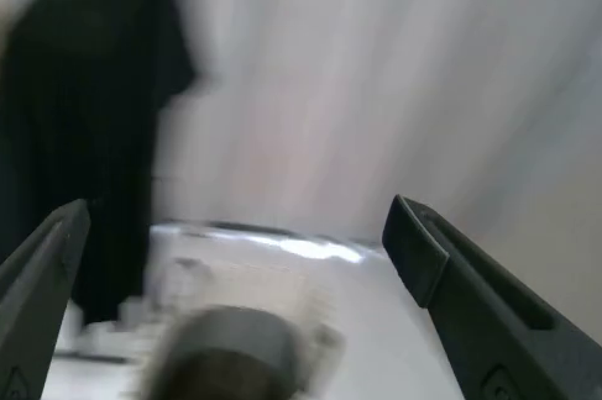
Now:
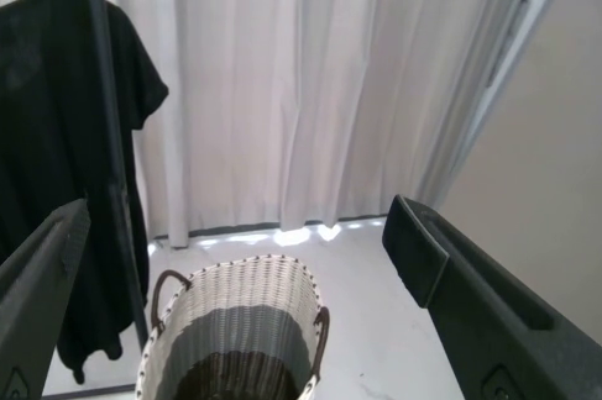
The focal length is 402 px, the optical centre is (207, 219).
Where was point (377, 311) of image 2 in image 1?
[375, 344]
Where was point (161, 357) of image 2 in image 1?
[163, 341]
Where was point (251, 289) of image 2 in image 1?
[257, 292]
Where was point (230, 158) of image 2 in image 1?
[266, 159]
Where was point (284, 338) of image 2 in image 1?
[279, 347]
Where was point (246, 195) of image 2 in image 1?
[272, 199]
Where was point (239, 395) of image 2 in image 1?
[223, 393]
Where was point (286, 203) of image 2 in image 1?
[309, 216]
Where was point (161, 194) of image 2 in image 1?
[190, 179]
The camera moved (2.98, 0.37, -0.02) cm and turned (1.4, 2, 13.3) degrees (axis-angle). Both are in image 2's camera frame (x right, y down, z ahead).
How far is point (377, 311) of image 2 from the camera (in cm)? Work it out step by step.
Same point in image 1: (375, 344)
Lens distortion: small
With the camera's turn undone = (375, 344) rotated by (-1.4, -2, -13.3) degrees = (385, 313)
Parallax in x = 385 - 377 = 8 px, too small to triangulate
Depth by eye ≈ 141.3 cm
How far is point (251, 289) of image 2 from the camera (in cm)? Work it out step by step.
Same point in image 1: (257, 292)
Lens distortion: small
With the camera's turn undone = (257, 292) rotated by (-1.4, -2, -13.3) degrees = (260, 290)
Parallax in x = 260 - 251 = 9 px, too small to triangulate
Depth by eye ≈ 100.0 cm
